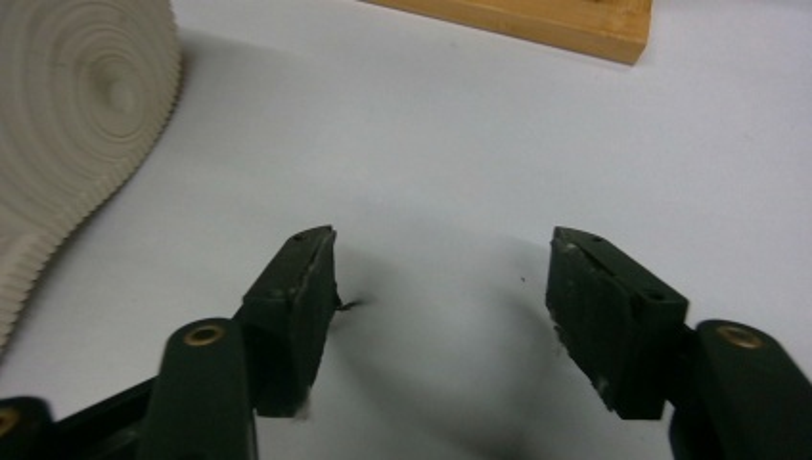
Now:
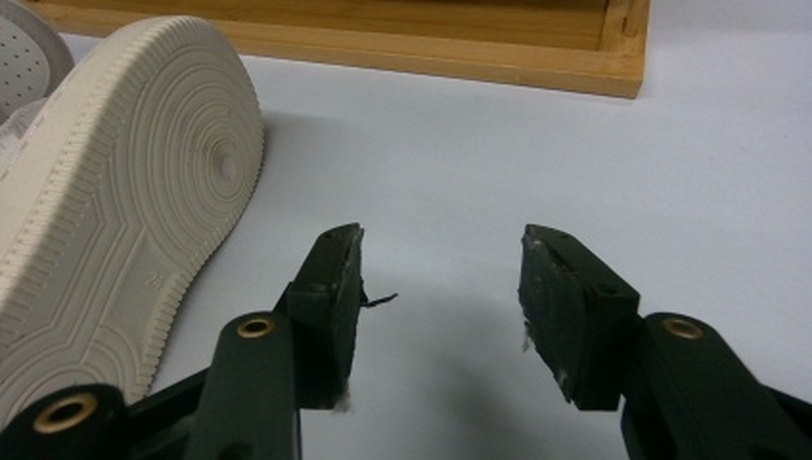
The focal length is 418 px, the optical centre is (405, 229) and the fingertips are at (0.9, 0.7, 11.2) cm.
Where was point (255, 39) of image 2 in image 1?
out of view
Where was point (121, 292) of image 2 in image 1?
out of view
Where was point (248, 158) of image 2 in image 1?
[154, 86]
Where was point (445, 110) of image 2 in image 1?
[415, 54]
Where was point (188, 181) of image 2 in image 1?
[52, 107]
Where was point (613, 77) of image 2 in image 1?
[614, 36]
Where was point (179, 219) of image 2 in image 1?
[36, 160]
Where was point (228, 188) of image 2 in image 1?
[121, 124]
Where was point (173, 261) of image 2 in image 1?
[26, 219]
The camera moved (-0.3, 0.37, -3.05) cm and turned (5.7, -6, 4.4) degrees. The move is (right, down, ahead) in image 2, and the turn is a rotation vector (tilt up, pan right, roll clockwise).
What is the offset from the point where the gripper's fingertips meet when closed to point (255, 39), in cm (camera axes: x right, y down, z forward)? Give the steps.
Match in image 1: out of view, so can't triangulate
Depth ~ 24.7 cm
Right of the camera = (x - centre x) * depth / focal length = (255 - 405) * 24.7 / 418 = -8.9 cm
Down from the camera = (y - centre y) * depth / focal length = (39 - 229) * 24.7 / 418 = -11.2 cm
From the fingertips = (right, down, depth) - fingertips = (-8.9, -11.2, 24.7) - (0.9, 0.7, 11.2) = (-9.8, -11.9, 13.5) cm
If I closed now, would that point be between the fingertips? no
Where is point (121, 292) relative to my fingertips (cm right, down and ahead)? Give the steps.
Match in image 1: out of view, so can't triangulate
Depth ~ 12.2 cm
Right of the camera = (x - centre x) * depth / focal length = (121 - 405) * 12.2 / 418 = -8.3 cm
Down from the camera = (y - centre y) * depth / focal length = (292 - 229) * 12.2 / 418 = 1.8 cm
From the fingertips = (right, down, depth) - fingertips = (-8.3, 1.8, 12.2) - (0.9, 0.7, 11.2) = (-9.2, 1.1, 1.0) cm
If I closed now, would that point be between the fingertips? no
